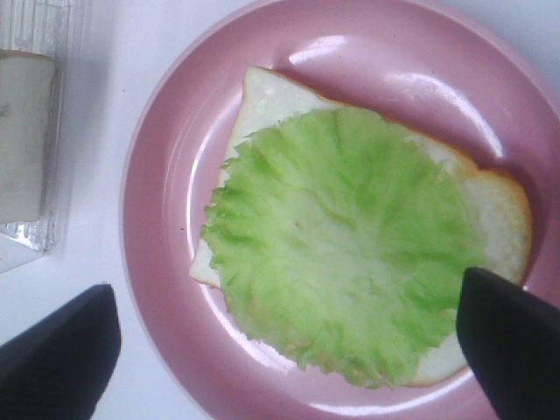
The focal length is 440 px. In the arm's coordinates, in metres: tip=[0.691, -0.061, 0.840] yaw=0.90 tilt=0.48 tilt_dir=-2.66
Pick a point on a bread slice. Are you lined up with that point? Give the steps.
Bread slice: at (26, 72)
Going straight down, the gripper lands at: (347, 244)
Error right in the image ~ -0.197 m
Error up in the image ~ 0.076 m
Image right, in the arm's axes = (cos(yaw), sin(yaw)) = (cos(0.90), sin(0.90)) = (0.622, 0.783)
Image up, in the arm's axes = (-sin(yaw), cos(yaw)) = (-0.783, 0.622)
Move = error right * image right + error up * image up = -0.197 * (0.622, 0.783) + 0.076 * (-0.783, 0.622) = (-0.182, -0.107) m
New position = tip + move = (0.691, -0.061) + (-0.182, -0.107) = (0.509, -0.168) m
Length of the move = sqrt((-0.182)**2 + (-0.107)**2) = 0.211 m
Lined up (within 0.02 m)? 0.211 >= 0.02, so no
